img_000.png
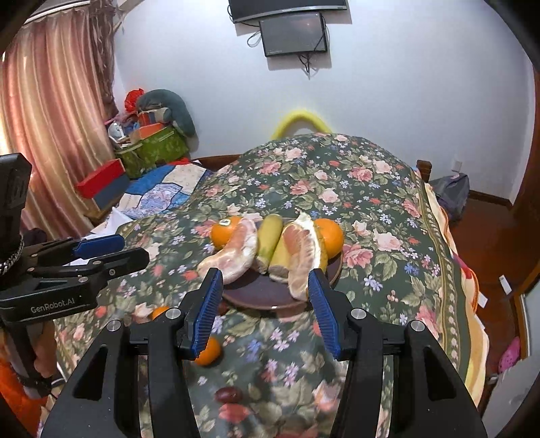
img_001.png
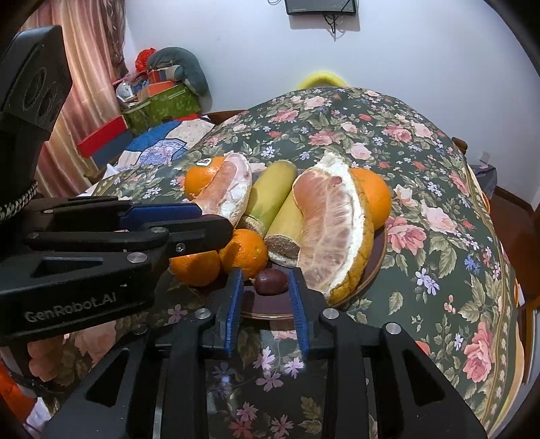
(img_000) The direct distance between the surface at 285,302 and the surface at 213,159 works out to 92.1 centimeters.
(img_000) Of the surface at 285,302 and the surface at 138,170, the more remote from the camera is the surface at 138,170.
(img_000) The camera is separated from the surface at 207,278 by 10.5 centimeters.
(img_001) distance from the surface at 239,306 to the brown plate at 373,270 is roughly 9.6 centimeters
